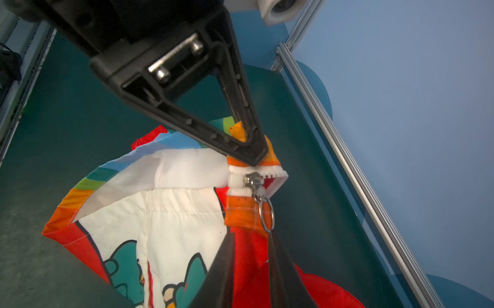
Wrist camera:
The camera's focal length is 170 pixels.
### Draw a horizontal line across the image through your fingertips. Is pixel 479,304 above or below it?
below

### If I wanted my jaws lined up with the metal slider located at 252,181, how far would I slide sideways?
right by 0.4 cm

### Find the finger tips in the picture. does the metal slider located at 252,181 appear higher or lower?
higher

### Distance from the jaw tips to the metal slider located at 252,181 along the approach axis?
about 2.4 cm

